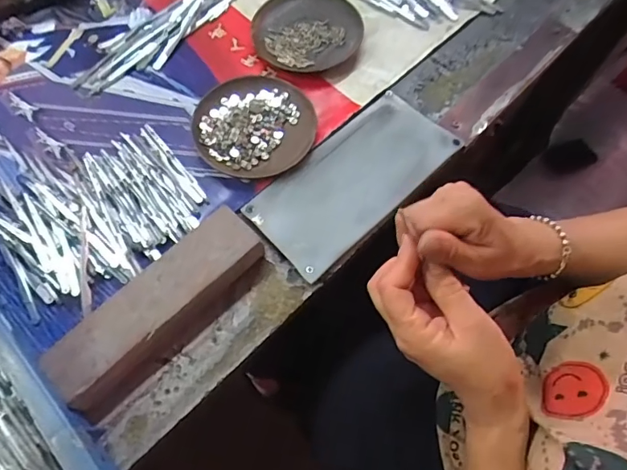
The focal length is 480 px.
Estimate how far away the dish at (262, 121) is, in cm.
45.6
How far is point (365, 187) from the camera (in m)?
0.436
